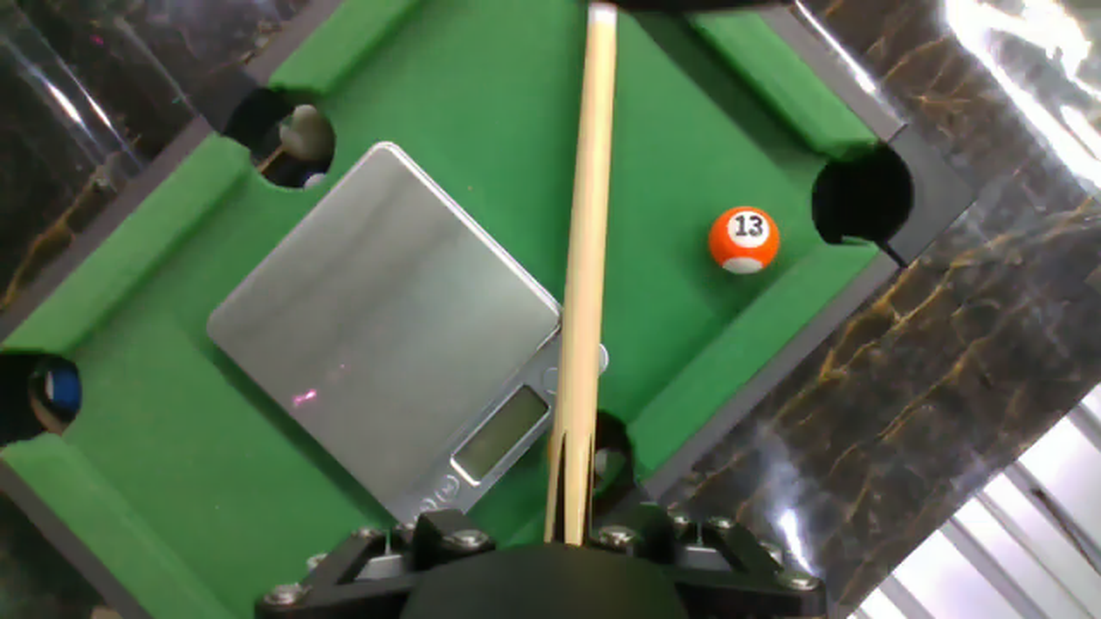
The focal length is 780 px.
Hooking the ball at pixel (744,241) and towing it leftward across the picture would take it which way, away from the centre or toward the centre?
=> Toward the centre
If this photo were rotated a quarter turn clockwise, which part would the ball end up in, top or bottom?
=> Bottom
